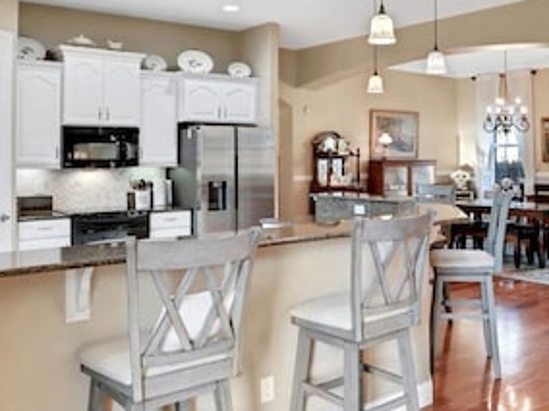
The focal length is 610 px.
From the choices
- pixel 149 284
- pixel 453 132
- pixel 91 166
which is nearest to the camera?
pixel 149 284

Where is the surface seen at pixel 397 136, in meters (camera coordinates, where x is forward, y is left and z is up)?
(9.67, -2.01, 1.14)

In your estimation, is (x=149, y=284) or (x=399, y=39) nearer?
(x=149, y=284)

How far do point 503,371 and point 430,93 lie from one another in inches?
277

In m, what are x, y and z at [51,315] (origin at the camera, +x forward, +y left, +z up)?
(2.28, 0.75, -0.37)

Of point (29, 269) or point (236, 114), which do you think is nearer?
point (29, 269)

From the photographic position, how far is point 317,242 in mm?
2973

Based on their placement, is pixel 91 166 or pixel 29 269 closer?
pixel 29 269

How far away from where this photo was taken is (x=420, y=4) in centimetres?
528

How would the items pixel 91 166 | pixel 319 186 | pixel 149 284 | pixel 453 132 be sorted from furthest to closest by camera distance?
pixel 453 132 > pixel 319 186 > pixel 91 166 > pixel 149 284

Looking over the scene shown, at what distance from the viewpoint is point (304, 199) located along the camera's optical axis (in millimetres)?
8610

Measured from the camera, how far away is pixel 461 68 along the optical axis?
31.4ft

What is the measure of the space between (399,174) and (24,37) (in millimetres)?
5715

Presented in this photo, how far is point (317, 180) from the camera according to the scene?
28.1 feet

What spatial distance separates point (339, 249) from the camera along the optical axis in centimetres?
306

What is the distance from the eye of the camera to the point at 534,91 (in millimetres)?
9229

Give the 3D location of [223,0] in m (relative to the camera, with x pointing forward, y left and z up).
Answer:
(5.42, 0.44, 1.83)

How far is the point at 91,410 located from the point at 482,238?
6125mm

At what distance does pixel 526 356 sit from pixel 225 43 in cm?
448

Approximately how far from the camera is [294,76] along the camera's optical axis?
7.51 metres

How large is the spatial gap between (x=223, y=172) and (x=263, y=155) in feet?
1.65

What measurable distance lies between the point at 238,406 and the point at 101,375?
797 mm

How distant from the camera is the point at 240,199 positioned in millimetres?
6234
